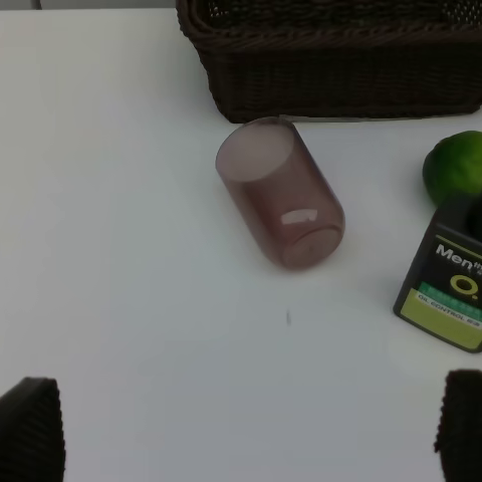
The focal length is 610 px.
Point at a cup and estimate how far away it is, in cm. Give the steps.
Location: (281, 192)
Endpoints: (242, 126), (321, 262)
Span in pixels = sqrt((321 - 242)^2 + (262 - 126)^2) = 157 px
Physical span ≈ 11.3 cm
Depth = focal length * physical span / span in pixels = 610 * 11.3 / 157 = 43.9 cm
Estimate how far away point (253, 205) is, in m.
0.425
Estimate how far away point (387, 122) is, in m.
0.537
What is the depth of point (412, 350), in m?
0.407
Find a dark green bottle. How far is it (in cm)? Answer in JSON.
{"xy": [479, 271], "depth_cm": 33.9}
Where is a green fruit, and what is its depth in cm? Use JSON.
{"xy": [469, 166], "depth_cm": 43.9}
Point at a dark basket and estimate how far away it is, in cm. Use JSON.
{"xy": [350, 61], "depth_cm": 47.0}
